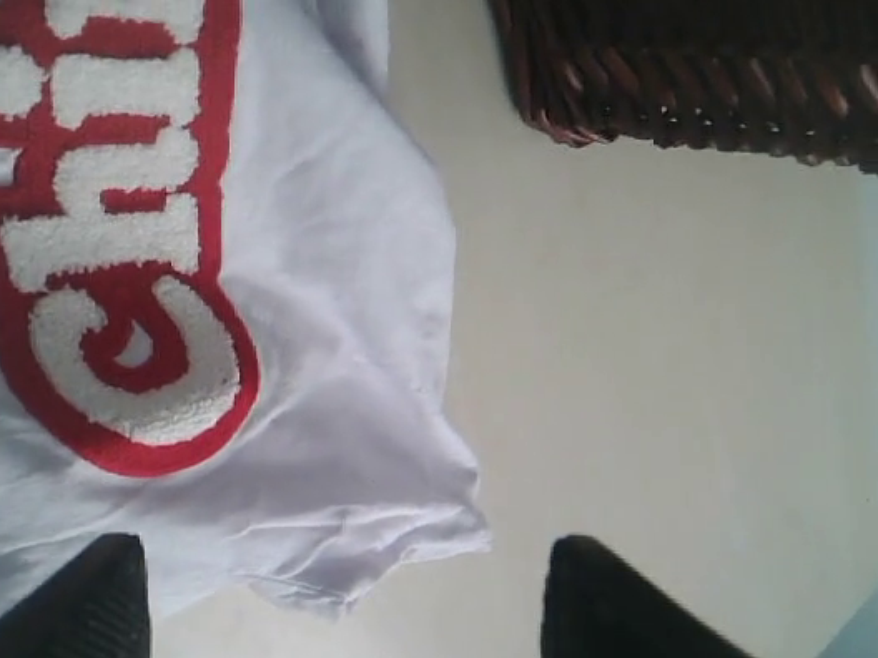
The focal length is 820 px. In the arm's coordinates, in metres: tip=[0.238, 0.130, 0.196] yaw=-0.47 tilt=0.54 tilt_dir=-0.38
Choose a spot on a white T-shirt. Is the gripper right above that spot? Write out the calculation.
White T-shirt: pixel (135, 240)
Where the gripper would land: (65, 325)
Offset right in the picture ≈ 0.027 m
Offset up in the picture ≈ 0.024 m
Picture right, in the arm's axes = (cos(yaw), sin(yaw)) = (cos(-0.47), sin(-0.47)) = (0.892, -0.453)
Picture up, in the arm's axes = (-sin(yaw), cos(yaw)) = (0.453, 0.892)
Move = offset right * picture right + offset up * picture up = 0.027 * (0.892, -0.453) + 0.024 * (0.453, 0.892) = (0.035, 0.009) m
Target = tip + move = (0.238, 0.130) + (0.035, 0.009) = (0.273, 0.139) m
Distance to move = sqrt(0.035^2 + 0.009^2) = 0.036 m
Lined up (within 0.02 m)? 0.036 >= 0.02, so no
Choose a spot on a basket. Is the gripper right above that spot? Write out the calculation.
Basket: pixel (730, 75)
Where the gripper would land: (65, 325)
Offset right in the picture ≈ 0.219 m
Offset up in the picture ≈ 0.081 m
Picture right, in the arm's axes = (cos(yaw), sin(yaw)) = (cos(-0.47), sin(-0.47)) = (0.892, -0.453)
Picture up, in the arm's axes = (-sin(yaw), cos(yaw)) = (0.453, 0.892)
Move = offset right * picture right + offset up * picture up = 0.219 * (0.892, -0.453) + 0.081 * (0.453, 0.892) = (0.232, -0.027) m
Target = tip + move = (0.238, 0.130) + (0.232, -0.027) = (0.470, 0.103) m
Distance to move = sqrt(0.232^2 + (-0.027)^2) = 0.234 m
Lined up (within 0.02 m)? 0.234 >= 0.02, so no
